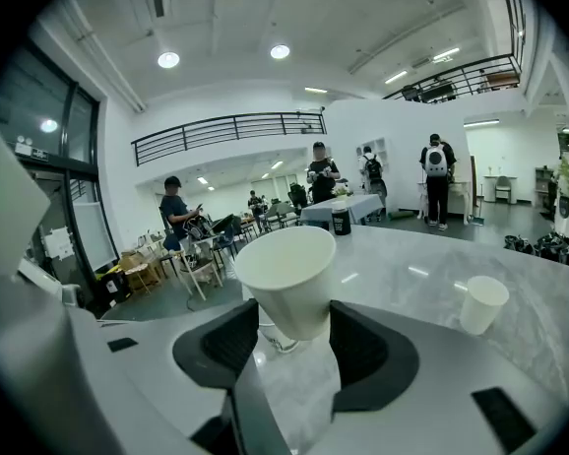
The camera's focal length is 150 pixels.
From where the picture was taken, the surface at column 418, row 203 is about 2.6 m away.
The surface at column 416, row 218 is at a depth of 2.5 m.
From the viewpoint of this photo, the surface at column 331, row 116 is 4.1 m away.
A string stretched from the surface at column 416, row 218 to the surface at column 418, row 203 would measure 0.4 m.
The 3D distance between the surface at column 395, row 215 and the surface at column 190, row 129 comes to 5.8 m.
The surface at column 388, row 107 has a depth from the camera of 2.5 m.
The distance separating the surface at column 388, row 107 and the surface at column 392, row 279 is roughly 4.2 m.
